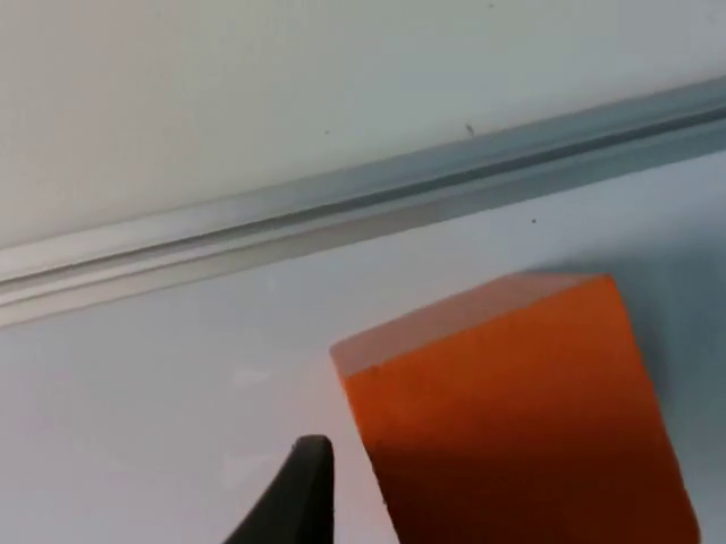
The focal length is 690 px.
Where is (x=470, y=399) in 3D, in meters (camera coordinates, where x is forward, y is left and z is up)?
(0.117, -0.017, -0.019)

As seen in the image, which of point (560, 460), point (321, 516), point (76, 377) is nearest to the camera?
point (321, 516)

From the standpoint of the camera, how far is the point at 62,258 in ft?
0.53

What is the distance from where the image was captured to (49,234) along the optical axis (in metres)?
0.16

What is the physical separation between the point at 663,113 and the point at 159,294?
0.13m

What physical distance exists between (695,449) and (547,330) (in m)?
0.09

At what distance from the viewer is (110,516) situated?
0.539 feet

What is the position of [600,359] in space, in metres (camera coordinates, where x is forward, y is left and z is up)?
(0.119, -0.040, -0.013)

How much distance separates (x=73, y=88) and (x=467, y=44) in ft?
0.31

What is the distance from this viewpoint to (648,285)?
0.18m

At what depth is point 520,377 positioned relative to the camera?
0.387ft

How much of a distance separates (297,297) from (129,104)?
0.198 feet

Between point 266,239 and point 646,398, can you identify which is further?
point 266,239

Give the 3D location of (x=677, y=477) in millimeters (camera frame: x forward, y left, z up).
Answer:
(121, -54, -33)

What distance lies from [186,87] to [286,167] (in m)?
0.03

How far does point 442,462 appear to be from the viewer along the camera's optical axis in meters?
0.12

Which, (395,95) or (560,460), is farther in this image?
(395,95)

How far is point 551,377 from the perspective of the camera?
0.389 ft

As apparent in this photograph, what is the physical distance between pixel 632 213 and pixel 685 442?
2.36 inches

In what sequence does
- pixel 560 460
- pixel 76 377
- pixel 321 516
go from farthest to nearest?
pixel 76 377, pixel 560 460, pixel 321 516

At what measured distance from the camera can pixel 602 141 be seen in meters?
0.17

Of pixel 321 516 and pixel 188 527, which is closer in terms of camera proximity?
pixel 321 516

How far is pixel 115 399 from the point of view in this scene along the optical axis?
0.535 feet
